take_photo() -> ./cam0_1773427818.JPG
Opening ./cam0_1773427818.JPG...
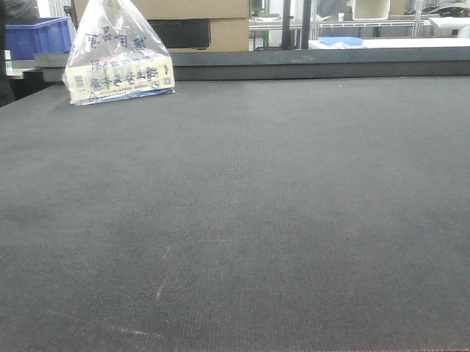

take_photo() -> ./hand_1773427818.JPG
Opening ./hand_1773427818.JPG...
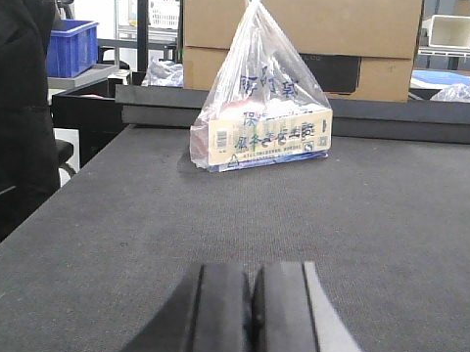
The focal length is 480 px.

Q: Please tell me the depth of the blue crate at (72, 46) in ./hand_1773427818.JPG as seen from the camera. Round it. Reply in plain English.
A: Around 151 centimetres.
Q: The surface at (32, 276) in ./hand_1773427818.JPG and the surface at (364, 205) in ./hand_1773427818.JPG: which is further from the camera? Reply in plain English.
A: The surface at (364, 205) in ./hand_1773427818.JPG is the farther one.
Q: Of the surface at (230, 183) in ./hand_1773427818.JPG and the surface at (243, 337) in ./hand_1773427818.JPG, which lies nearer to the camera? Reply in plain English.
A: The closer one is the surface at (243, 337) in ./hand_1773427818.JPG.
